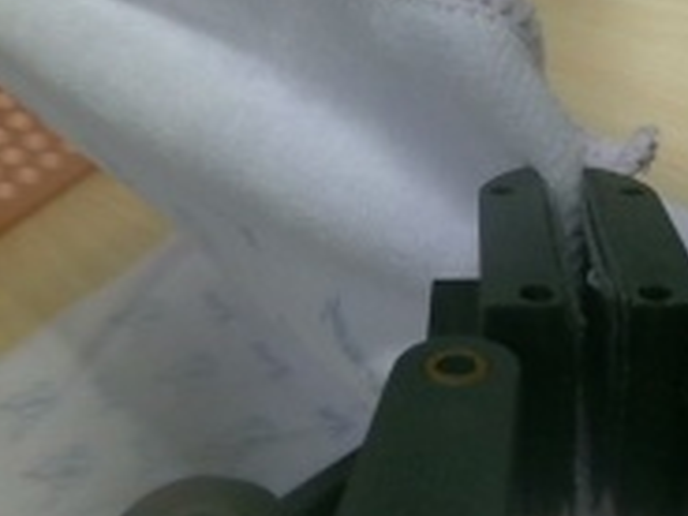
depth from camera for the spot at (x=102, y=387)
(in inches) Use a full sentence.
The spot at (x=102, y=387) has a depth from the camera of 15.6 in.
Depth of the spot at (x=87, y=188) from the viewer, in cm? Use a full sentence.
The spot at (x=87, y=188) lies at roughly 52.5 cm from the camera.
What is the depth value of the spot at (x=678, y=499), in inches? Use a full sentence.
The spot at (x=678, y=499) appears at a camera distance of 2.9 in.
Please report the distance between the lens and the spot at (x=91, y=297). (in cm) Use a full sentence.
The camera sees the spot at (x=91, y=297) at a depth of 44.7 cm.
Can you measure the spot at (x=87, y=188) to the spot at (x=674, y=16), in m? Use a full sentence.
The spot at (x=87, y=188) and the spot at (x=674, y=16) are 0.364 m apart.
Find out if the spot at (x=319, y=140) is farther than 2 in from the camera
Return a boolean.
true
